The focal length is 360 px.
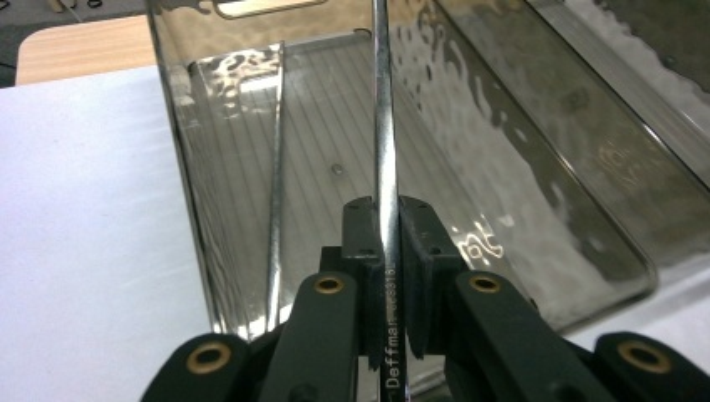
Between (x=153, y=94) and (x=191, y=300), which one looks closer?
(x=191, y=300)

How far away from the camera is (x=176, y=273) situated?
0.637ft

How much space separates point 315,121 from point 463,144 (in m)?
0.100

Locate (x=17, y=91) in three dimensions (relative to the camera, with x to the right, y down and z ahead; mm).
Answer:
(-229, -75, 246)

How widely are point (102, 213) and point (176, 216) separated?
0.042m

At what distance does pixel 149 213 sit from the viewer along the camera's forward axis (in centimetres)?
21.0

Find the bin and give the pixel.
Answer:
(538, 141)

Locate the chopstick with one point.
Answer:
(382, 126)

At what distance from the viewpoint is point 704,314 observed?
0.208 metres

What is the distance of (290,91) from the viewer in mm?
265

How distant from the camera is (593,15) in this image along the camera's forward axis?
1.075ft

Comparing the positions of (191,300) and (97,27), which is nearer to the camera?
(191,300)

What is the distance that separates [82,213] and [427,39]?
0.764 ft

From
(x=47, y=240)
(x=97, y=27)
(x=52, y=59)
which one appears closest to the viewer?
(x=47, y=240)

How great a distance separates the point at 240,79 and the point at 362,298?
0.233m

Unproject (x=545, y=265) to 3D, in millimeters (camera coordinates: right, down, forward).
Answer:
(113, 38, 214)

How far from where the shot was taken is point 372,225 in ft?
0.317

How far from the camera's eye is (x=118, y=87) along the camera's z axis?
254mm

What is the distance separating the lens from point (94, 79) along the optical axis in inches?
10.12
